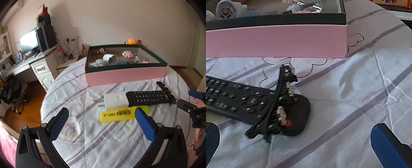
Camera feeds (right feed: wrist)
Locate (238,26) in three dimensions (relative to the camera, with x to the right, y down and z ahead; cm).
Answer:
(-8.4, -6.9, 19.8)

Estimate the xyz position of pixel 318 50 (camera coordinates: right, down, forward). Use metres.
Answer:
(0.011, -0.040, 0.214)

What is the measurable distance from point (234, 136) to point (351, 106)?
0.363ft

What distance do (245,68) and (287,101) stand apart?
0.091 m

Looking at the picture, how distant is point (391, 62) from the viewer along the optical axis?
20.5 cm

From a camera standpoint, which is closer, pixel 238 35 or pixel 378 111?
pixel 378 111

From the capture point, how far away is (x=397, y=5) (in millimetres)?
1024

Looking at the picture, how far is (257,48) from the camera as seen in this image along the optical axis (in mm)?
219

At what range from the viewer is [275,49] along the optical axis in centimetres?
21.8

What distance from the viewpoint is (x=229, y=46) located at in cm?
22.0

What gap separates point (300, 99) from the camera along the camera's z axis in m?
0.169

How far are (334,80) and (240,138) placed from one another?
109mm

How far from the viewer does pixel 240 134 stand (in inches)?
5.96

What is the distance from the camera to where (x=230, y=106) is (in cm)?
16.2

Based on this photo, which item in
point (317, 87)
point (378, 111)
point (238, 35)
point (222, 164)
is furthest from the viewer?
point (238, 35)

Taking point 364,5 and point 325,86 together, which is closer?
point 325,86

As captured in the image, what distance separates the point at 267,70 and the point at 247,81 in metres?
0.027

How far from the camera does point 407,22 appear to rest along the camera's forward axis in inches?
37.74

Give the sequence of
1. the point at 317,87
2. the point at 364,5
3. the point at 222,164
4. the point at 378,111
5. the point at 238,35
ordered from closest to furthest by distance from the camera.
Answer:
the point at 222,164 < the point at 378,111 < the point at 317,87 < the point at 238,35 < the point at 364,5

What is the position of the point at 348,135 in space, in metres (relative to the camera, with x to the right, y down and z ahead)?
(0.033, 0.043, 0.146)

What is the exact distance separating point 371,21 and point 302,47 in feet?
0.453

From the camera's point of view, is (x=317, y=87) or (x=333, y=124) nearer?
(x=333, y=124)

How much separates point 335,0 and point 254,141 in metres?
0.309
